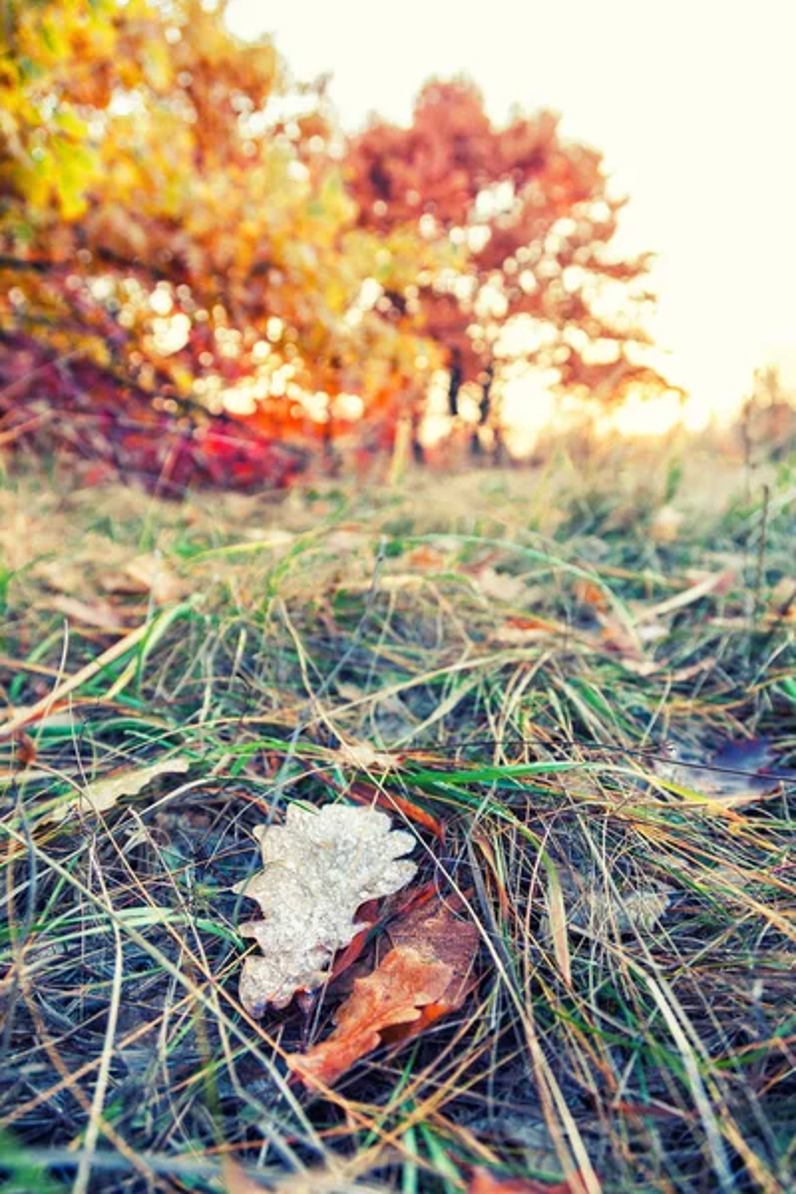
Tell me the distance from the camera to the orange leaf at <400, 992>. 284 millimetres
